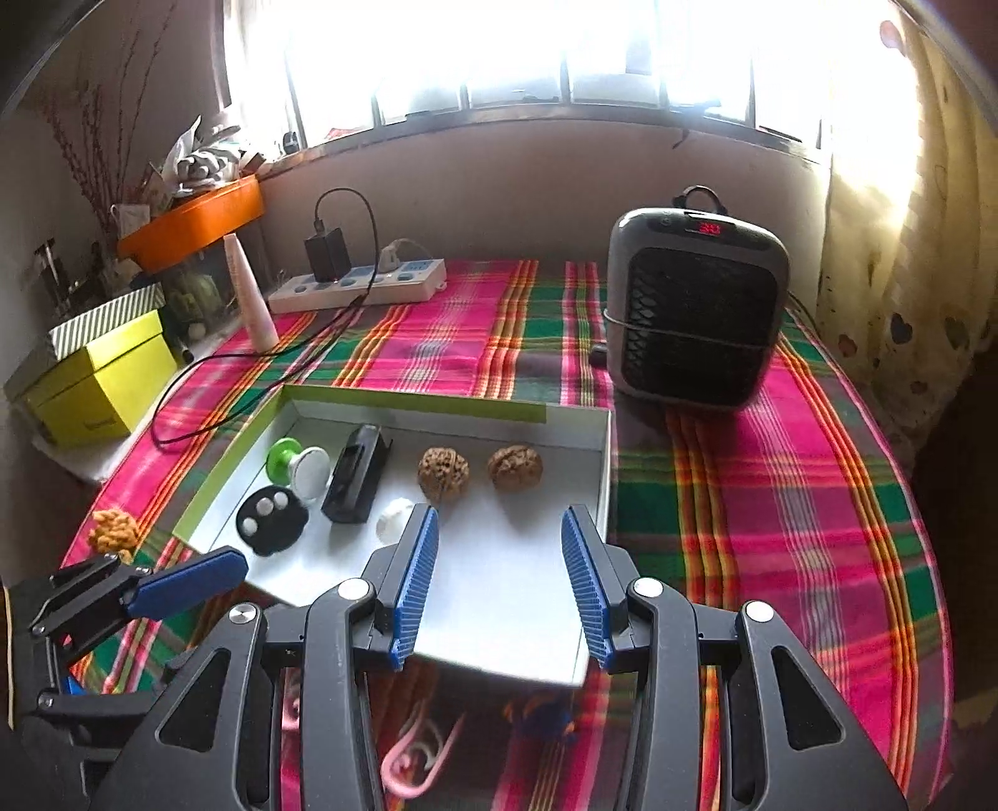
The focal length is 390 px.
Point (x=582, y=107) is 8.3 in above the table.
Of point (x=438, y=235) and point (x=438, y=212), point (x=438, y=235) is lower.
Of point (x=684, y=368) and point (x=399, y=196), point (x=684, y=368) is lower.
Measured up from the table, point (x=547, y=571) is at 0.0 in.
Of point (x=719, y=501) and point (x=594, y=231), point (x=594, y=231) is higher.
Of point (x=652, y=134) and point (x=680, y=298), point (x=652, y=134) is higher.
